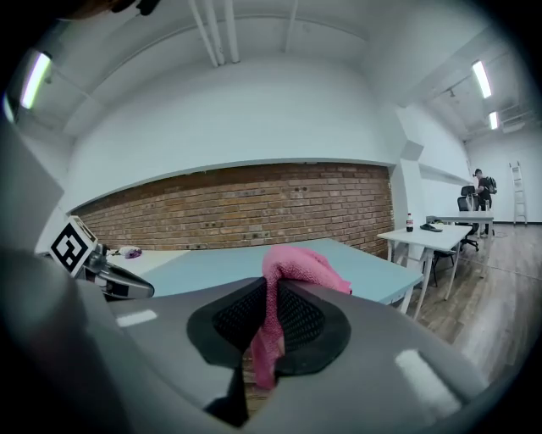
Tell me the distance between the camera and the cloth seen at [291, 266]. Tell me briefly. 3.8in, roughly.
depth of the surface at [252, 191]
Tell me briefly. Maybe 40.1in.
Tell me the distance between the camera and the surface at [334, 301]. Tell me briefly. 2.5in from the camera.
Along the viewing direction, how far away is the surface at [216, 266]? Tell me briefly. Close to 24.6in.
